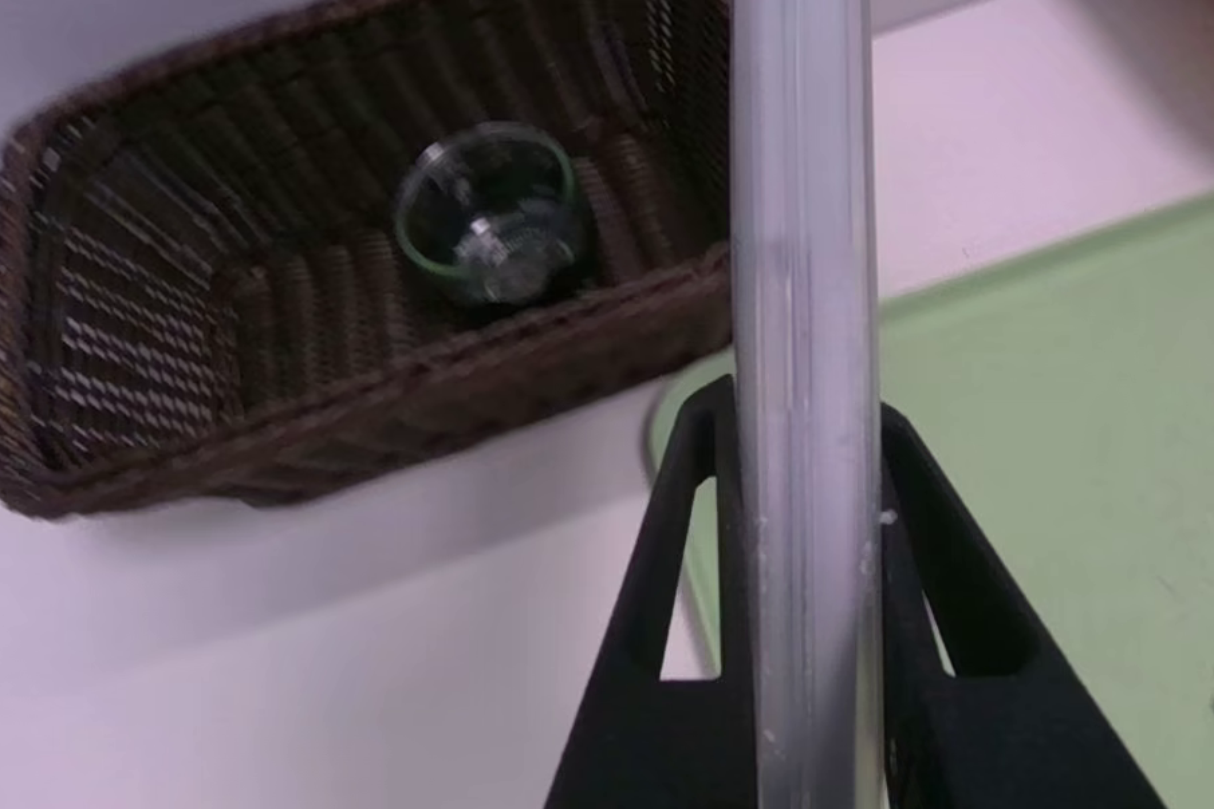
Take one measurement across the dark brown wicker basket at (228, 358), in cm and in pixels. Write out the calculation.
Actual span ~ 18.7 cm
Opposite edges: (287, 14), (431, 456)
Apparent span = sqrt((431 - 287)**2 + (456 - 14)**2) = 465 px
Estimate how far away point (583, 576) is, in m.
0.340
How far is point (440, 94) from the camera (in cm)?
37.9
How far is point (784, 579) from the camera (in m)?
0.077
